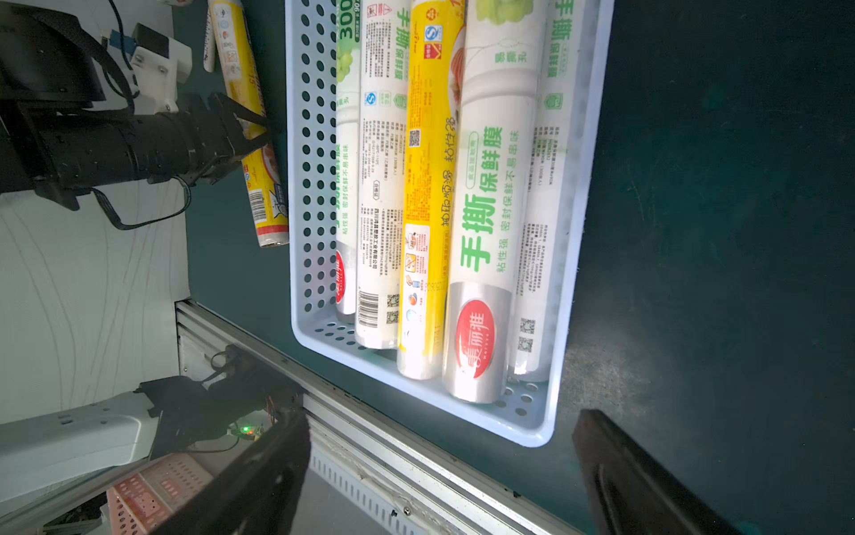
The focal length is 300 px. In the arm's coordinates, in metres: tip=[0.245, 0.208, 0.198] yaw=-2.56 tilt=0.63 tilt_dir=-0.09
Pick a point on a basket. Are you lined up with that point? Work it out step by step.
Basket: pixel (521, 417)
Spot straight below the gripper: (541, 321)
Gap right in the image: about -0.008 m
Gap up in the image: about -0.057 m
Image right, in the arm's axes = (cos(yaw), sin(yaw)) = (cos(-2.56), sin(-2.56)) = (-0.836, -0.549)
Image up, in the arm's axes = (-sin(yaw), cos(yaw)) = (0.549, -0.836)
Move = gap right * image right + gap up * image up = -0.008 * (-0.836, -0.549) + (-0.057) * (0.549, -0.836) = (-0.025, 0.052) m
Goal = tip + move = (0.245, 0.208) + (-0.025, 0.052) = (0.220, 0.260) m
Distance to move = sqrt((-0.025)^2 + 0.052^2) = 0.058 m
Lined up (within 0.02 m)? 0.058 >= 0.02, so no
